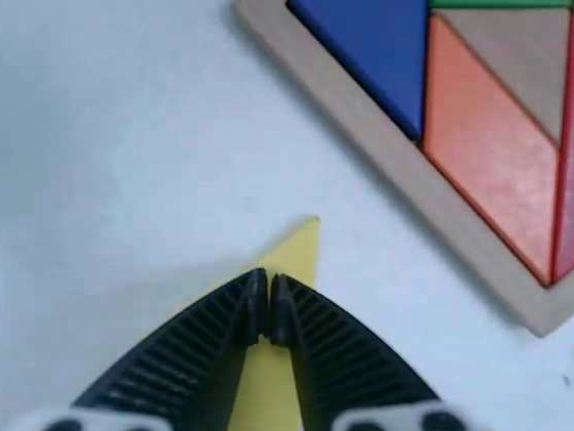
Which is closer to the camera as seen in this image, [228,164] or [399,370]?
[399,370]

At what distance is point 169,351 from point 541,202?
108 millimetres

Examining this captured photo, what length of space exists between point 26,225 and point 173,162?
0.047m

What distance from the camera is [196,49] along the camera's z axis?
5.15 inches

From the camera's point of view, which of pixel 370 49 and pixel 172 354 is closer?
pixel 172 354

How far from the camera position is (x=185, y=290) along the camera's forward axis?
0.442ft

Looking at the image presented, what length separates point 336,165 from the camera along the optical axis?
0.134 meters

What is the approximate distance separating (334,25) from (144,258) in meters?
0.084

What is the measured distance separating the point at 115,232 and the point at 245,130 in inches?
1.87

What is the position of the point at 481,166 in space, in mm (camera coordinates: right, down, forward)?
(55, -14, 130)

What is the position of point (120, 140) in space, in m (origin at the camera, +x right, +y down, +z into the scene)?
(-0.047, -0.021, 0.130)

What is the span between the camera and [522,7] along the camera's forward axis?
0.413ft

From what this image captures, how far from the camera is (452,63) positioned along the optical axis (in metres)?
0.127

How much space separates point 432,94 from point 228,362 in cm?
8.9

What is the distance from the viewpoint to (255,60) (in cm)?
13.1

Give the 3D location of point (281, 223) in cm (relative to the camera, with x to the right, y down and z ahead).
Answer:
(-0.1, 0.2, 13.2)

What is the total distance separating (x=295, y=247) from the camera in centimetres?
13.4

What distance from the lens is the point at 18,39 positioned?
0.430 ft

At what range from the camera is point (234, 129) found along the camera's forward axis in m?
0.130

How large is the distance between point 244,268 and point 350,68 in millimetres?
64
